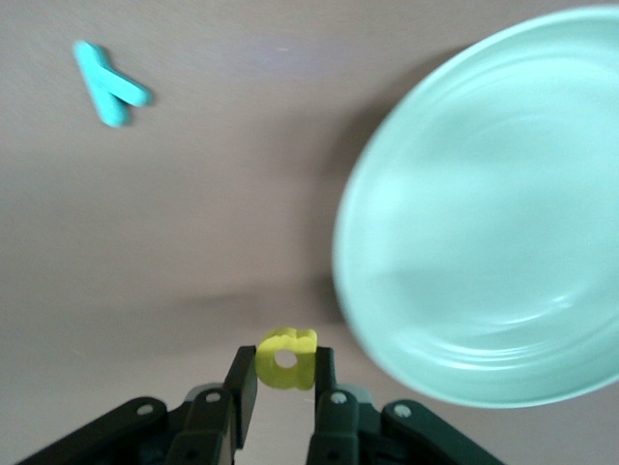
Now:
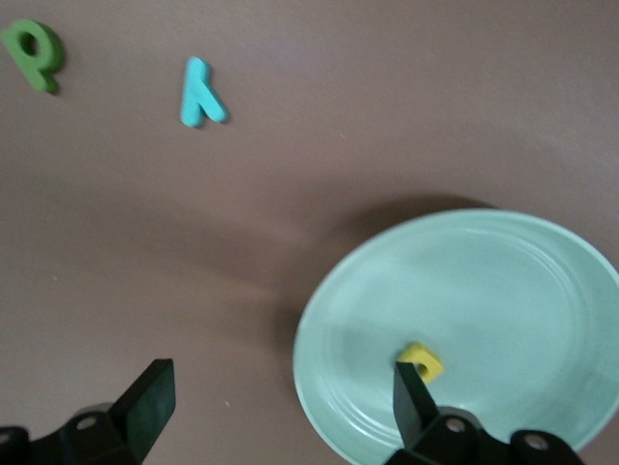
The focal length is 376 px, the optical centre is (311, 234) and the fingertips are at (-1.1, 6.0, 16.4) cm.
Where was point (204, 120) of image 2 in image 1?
[128, 110]
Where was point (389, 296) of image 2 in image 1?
[426, 212]
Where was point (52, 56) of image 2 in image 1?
out of view
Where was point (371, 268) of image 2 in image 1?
[389, 187]
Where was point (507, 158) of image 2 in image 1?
out of view
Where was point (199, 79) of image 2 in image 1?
[97, 66]
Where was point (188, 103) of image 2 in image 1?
[99, 98]
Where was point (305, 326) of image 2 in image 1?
[349, 287]
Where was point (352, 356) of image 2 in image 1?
[420, 298]
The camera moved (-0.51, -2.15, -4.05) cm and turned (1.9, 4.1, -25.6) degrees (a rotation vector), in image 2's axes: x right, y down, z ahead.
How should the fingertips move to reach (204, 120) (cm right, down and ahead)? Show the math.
In image 1: (128, 110)
Lens distortion: small
Without the rotation = (128, 110) rotated by (-1.9, -4.1, 25.6) degrees = (169, 46)
Shift in y = 46 - 120 = -74 px
Pixels from centre = 46 - 234 = -188 px
Depth = (focal length * move down - pixels from centre * move ahead) / shift = (376 * (-2.15) - (-188) * (-4.05)) / (-74) = (-808.4 - 761.4) / (-74) = -1569.8 / (-74) = 21.2 cm
Right of the camera = (x - centre x) * depth / focal length = (204 - 311) * 21.2 / 376 = -6.0 cm
Down from the camera = (y - centre y) * depth / focal length = (120 - 234) * 21.2 / 376 = -6.4 cm
From the fingertips = (right, down, depth) - fingertips = (-6.0, -6.4, 21.2) - (-1.1, 6.0, 16.4) = (-4.9, -12.4, 4.8) cm
Between the fingers? no
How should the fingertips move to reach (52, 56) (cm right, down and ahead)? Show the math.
In image 1: out of view, so can't triangulate
Depth by eye: about 19.9 cm
Right of the camera: about -13.9 cm
Down from the camera: about -9.5 cm
From the fingertips = (right, down, depth) - fingertips = (-13.9, -9.5, 19.9) - (-1.1, 6.0, 16.4) = (-12.8, -15.5, 3.5) cm
Between the fingers? no
